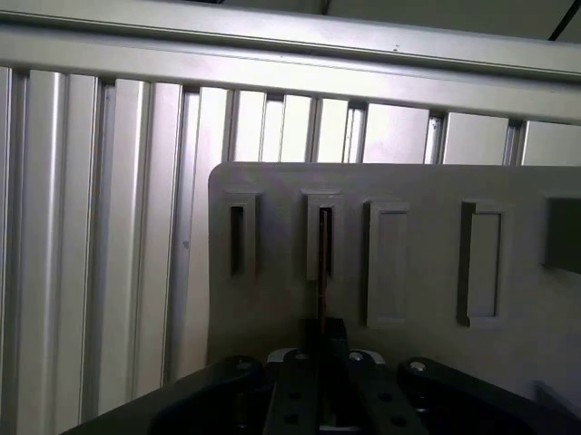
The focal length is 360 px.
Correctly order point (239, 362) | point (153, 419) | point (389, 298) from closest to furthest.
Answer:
point (153, 419) → point (239, 362) → point (389, 298)

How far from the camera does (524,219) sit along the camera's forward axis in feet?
0.55

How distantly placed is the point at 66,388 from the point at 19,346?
0.102ft

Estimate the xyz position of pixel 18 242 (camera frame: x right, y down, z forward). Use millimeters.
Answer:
(-133, 10, 173)

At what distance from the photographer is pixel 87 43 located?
0.541 ft

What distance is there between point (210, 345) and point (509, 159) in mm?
171

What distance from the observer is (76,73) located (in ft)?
0.55

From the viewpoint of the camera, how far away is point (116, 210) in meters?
0.17

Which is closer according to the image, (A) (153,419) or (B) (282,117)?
(A) (153,419)

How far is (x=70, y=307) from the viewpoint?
0.18 m

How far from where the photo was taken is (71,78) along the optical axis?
0.17 metres

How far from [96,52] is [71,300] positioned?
120 mm

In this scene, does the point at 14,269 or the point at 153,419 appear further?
the point at 14,269

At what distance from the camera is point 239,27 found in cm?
16.5

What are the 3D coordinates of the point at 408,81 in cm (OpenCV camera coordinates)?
(5.6, -6.7, 16.9)

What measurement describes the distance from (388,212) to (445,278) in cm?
4.2

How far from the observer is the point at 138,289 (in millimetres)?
176

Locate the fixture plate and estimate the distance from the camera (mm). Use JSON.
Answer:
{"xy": [427, 199], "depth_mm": 165}
